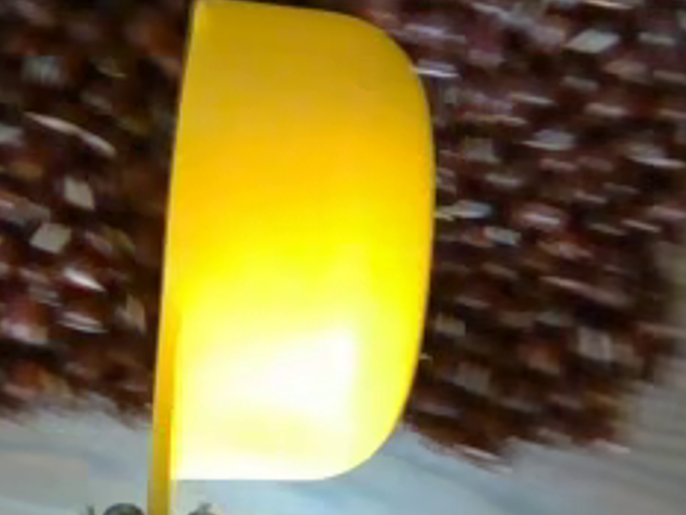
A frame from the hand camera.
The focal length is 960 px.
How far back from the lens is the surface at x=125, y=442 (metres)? Close to 0.195m.
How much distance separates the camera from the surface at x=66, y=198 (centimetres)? The surface at x=66, y=198 sits about 13.5cm away.
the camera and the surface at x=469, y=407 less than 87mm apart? nope
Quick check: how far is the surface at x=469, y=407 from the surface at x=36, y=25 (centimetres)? 9.6cm
